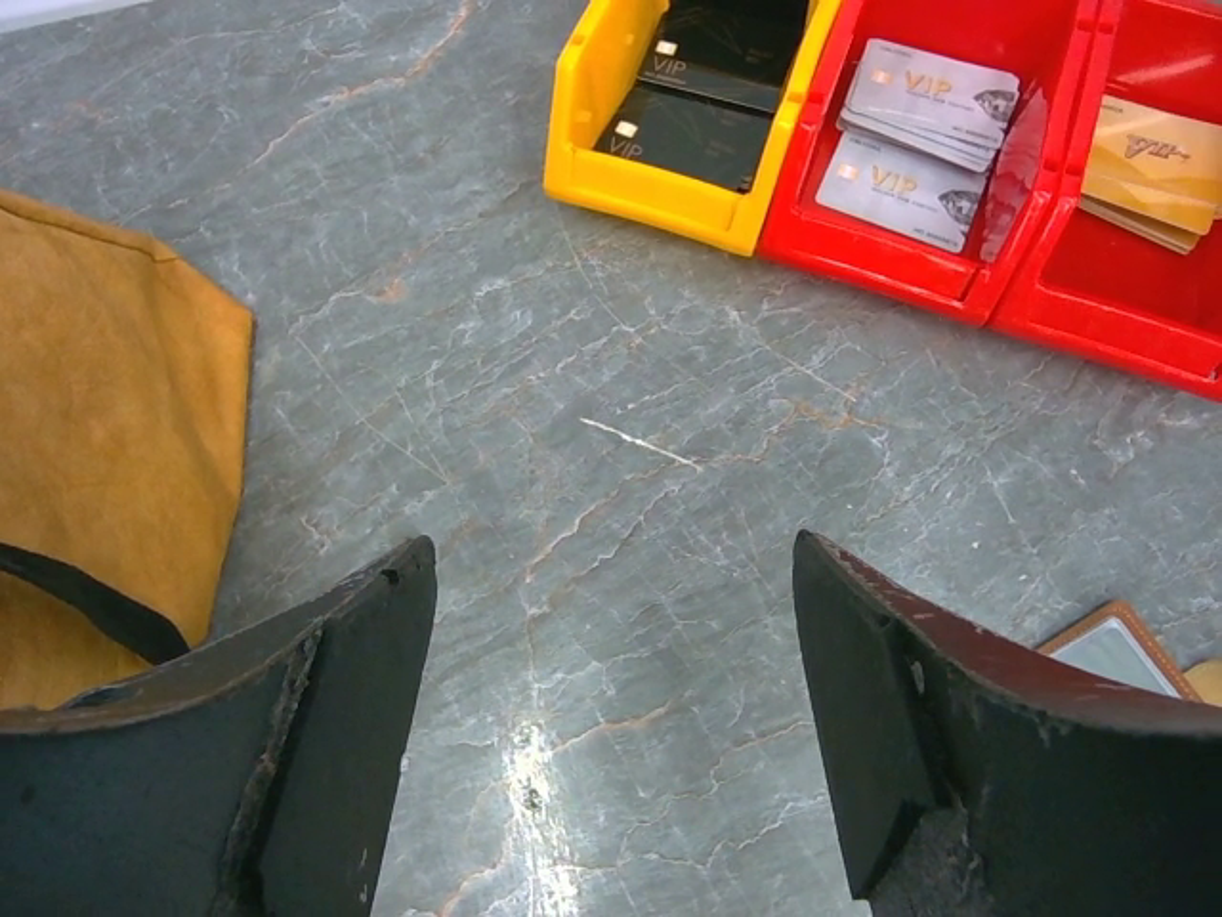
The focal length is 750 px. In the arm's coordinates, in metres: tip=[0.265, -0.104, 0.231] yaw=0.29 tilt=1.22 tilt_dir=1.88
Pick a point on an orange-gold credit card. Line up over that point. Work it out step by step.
Orange-gold credit card: pixel (1148, 148)
Spot straight below the gripper: (635, 662)
Error right in the picture ≈ 0.279 m
Error up in the picture ≈ 0.263 m
Picture right, in the arm's axes = (cos(yaw), sin(yaw)) = (cos(0.29), sin(0.29)) = (0.958, 0.286)
Picture up, in the arm's axes = (-sin(yaw), cos(yaw)) = (-0.286, 0.958)
Move = error right × picture right + error up × picture up = 0.279 × (0.958, 0.286) + 0.263 × (-0.286, 0.958) = (0.192, 0.332) m
New position = tip + move = (0.265, -0.104) + (0.192, 0.332) = (0.457, 0.228) m
Length of the move = √(0.192² + 0.332²) = 0.384 m
Lined up to begin with (within 0.02 m)? 0.384 ≥ 0.02, so no
